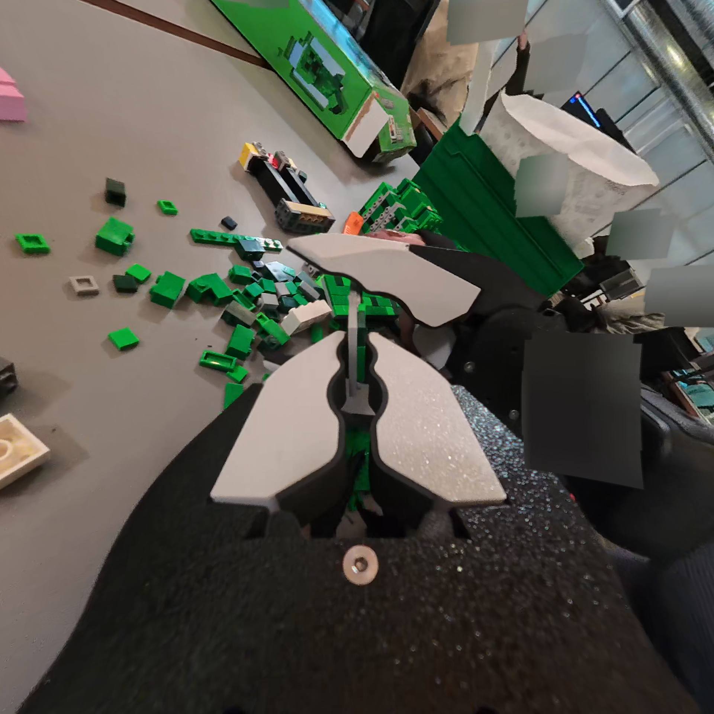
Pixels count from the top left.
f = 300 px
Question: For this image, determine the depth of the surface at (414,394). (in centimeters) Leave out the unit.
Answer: 9.2

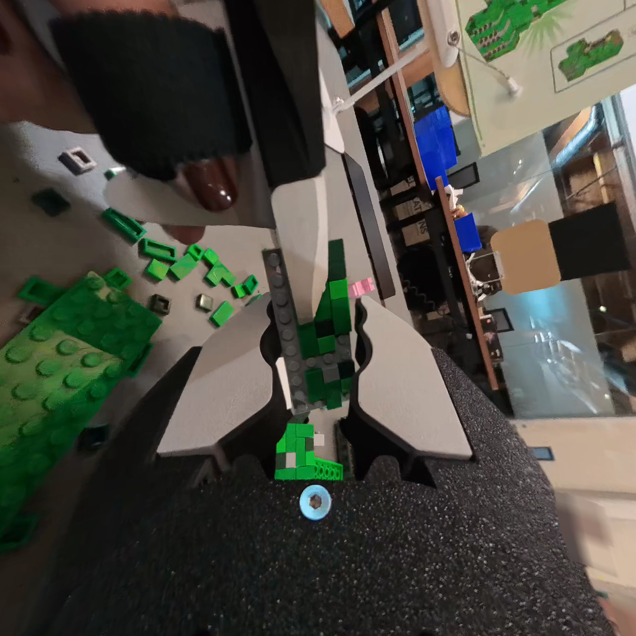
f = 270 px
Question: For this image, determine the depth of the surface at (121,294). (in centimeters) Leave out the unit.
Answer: 10.9

